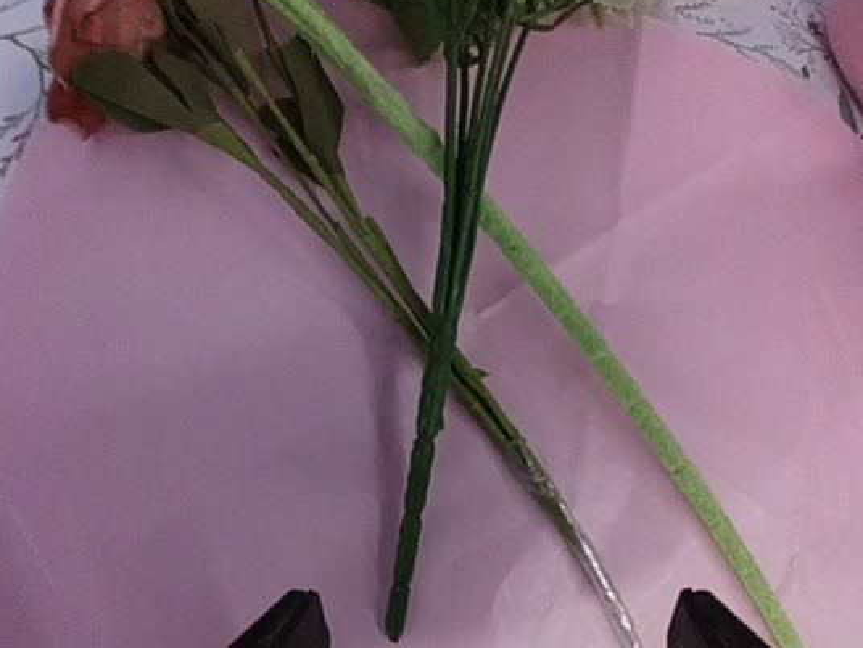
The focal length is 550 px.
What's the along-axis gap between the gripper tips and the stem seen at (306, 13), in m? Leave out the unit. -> 0.086
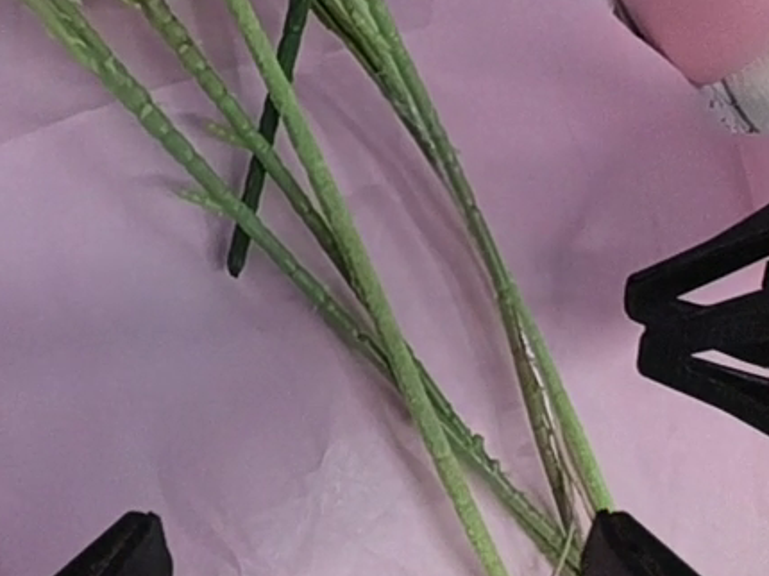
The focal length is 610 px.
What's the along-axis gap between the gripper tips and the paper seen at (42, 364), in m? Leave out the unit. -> 0.045
